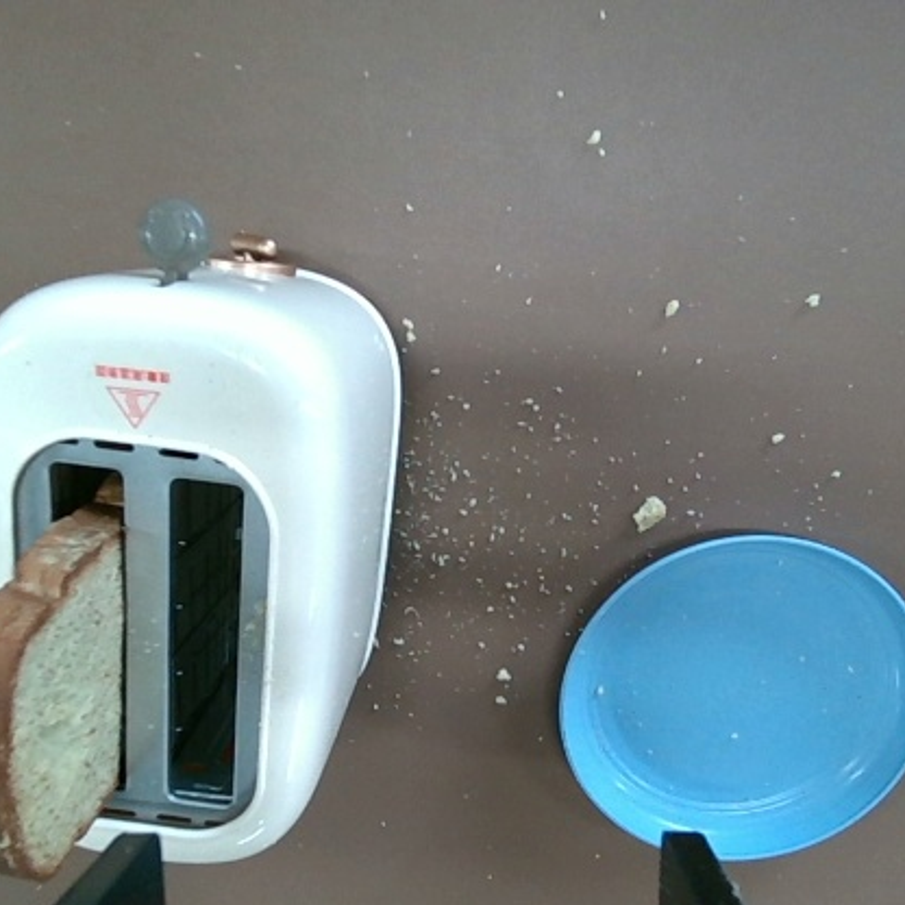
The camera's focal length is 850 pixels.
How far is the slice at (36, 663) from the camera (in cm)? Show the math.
Physical span: about 10.8 cm
Edge pixels: (24, 877), (45, 529)
Span in the image = sqrt((45 - 24)^2 + (877 - 529)^2) = 349 px
Depth = focal length * physical span / span in the image = 850 * 10.8 / 349 = 26.3 cm
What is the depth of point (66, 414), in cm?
27.1
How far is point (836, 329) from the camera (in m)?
0.412
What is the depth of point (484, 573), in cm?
45.9
